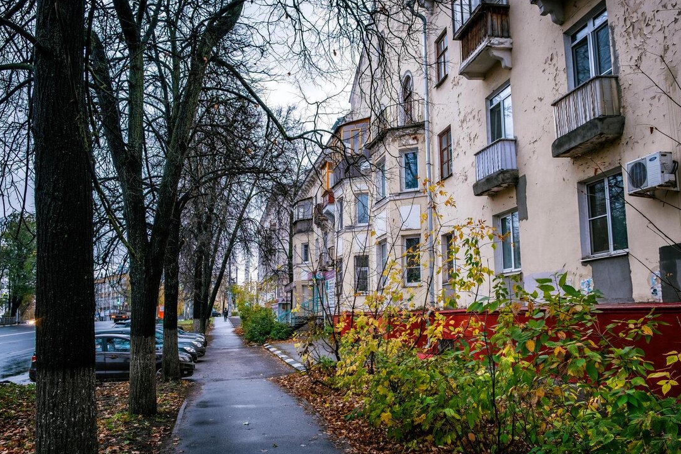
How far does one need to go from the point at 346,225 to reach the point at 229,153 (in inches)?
839

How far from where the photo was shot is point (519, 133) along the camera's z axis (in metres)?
12.3

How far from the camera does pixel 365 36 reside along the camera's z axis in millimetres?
6811

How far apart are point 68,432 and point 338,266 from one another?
7367 mm

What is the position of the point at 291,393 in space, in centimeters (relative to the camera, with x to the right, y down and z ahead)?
(-114, 386, 1159)

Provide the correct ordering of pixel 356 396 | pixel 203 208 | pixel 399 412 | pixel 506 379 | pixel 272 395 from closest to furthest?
pixel 506 379 < pixel 399 412 < pixel 356 396 < pixel 272 395 < pixel 203 208

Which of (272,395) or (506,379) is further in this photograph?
(272,395)

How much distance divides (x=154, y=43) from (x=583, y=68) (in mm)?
8405

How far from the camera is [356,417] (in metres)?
7.98

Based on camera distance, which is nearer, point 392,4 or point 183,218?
point 392,4

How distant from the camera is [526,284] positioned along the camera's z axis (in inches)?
460

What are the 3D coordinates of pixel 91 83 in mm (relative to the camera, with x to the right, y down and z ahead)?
(-3249, -1871, 6552)

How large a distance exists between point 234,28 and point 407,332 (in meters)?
5.89

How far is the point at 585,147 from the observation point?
9607mm

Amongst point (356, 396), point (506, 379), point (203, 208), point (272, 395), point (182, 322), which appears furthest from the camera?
point (182, 322)

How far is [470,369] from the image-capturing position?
17.9 ft

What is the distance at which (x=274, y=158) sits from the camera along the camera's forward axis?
9.77m

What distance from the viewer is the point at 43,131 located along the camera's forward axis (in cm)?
445

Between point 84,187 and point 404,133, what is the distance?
54.4 feet

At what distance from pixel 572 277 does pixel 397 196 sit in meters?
10.6

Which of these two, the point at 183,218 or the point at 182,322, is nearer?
the point at 183,218

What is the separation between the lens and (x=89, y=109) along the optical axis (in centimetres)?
496

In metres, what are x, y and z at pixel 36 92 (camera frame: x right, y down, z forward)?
(-2.72, -1.20, 4.52)
